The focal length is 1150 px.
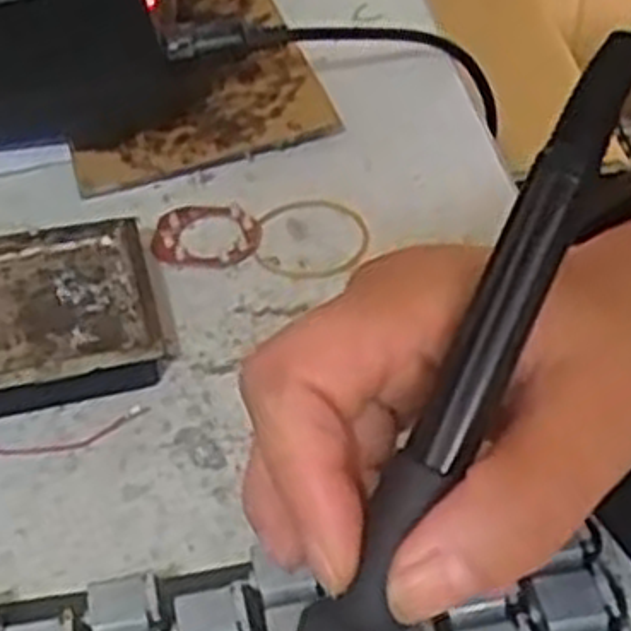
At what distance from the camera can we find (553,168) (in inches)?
9.14

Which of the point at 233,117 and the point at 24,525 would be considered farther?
the point at 233,117

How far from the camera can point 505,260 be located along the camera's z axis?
0.764 feet

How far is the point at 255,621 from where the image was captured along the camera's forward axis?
30.5 cm

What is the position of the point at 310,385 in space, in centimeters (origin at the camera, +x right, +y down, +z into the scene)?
(-0.1, 1.4, 22.8)

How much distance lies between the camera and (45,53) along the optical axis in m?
0.430

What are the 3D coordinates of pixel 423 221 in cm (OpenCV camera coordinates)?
(3.9, -3.5, 43.1)

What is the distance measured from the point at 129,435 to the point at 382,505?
0.489 ft

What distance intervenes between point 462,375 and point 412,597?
0.044m

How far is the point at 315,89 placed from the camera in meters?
0.475

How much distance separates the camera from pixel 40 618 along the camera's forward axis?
12.12 inches

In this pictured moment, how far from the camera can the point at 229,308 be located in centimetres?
40.3

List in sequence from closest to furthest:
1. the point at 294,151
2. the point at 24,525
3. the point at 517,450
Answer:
the point at 517,450 → the point at 24,525 → the point at 294,151

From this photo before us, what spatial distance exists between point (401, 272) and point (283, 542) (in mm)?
75

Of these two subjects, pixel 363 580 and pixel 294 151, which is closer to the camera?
pixel 363 580

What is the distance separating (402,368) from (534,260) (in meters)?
0.034

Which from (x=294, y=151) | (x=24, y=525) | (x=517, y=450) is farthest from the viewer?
(x=294, y=151)

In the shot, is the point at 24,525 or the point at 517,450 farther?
the point at 24,525

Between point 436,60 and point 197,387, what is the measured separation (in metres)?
0.205

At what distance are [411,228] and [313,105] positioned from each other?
0.074 m

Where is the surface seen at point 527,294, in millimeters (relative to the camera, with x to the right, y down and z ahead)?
(41, -4, 232)

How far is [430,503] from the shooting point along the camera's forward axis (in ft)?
0.751

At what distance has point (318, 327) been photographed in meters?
0.235
